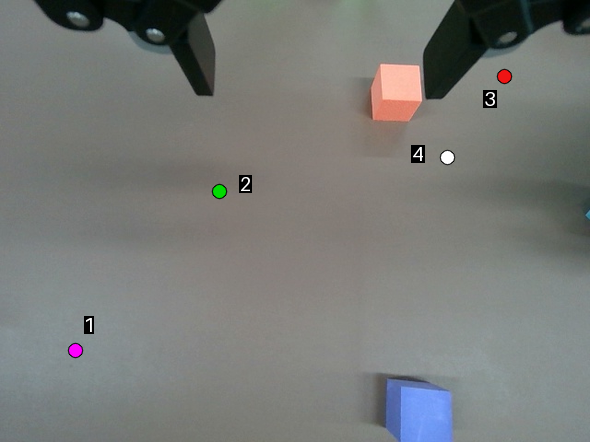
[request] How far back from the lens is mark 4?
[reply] From the lens, mark 4 is about 56.6 cm away.
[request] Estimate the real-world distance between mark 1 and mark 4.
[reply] The distance from mark 1 to mark 4 is 61.3 cm.
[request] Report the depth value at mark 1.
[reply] Mark 1 appears at a camera distance of 47.6 cm.
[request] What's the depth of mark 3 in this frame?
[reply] The distance from the camera to mark 3 is 61.1 cm.
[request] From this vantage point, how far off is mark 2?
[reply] Seen from the camera, mark 2 lies at a depth of 54.3 cm.
